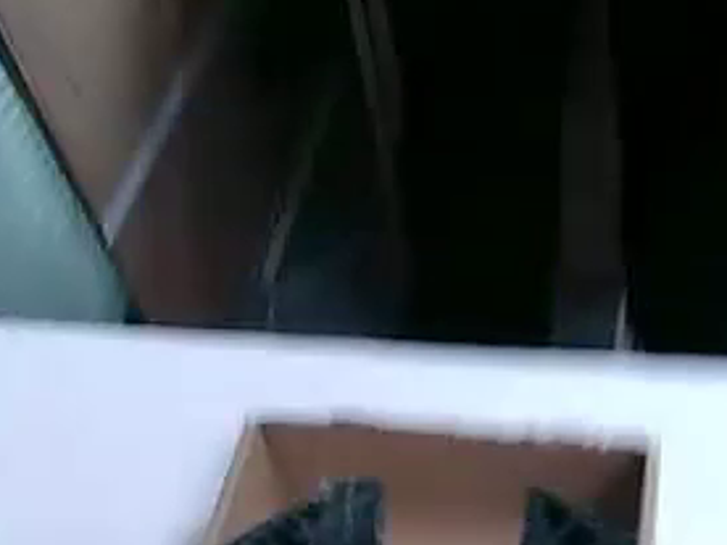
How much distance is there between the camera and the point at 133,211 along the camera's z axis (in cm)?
136.1

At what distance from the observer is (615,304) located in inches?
53.75

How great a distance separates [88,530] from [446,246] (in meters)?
0.658

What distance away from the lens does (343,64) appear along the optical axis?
187.6 cm

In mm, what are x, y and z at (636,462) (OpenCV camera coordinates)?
(96, 67, 408)

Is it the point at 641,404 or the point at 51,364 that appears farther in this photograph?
the point at 51,364

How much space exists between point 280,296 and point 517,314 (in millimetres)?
498

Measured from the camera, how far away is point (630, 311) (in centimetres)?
115.1

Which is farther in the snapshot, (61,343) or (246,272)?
(246,272)

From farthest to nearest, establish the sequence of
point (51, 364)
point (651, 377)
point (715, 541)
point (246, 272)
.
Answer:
point (246, 272) > point (51, 364) > point (651, 377) > point (715, 541)

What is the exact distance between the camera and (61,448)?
0.519 m

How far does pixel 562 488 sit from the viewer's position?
430 millimetres

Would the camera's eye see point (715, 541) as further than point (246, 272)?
No

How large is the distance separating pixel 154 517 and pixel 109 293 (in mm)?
885

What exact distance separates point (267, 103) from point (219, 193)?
0.197m

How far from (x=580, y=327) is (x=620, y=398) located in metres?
0.875

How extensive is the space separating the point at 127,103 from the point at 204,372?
84.6cm

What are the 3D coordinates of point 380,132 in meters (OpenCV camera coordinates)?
(0.020, -0.154, 1.332)

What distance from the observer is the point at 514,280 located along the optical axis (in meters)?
1.121

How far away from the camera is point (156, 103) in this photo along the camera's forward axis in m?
1.387

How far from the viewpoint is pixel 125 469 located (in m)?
0.505

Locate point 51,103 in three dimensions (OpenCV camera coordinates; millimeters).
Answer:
(-304, -164, 1208)

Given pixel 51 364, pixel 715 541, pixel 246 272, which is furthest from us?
pixel 246 272
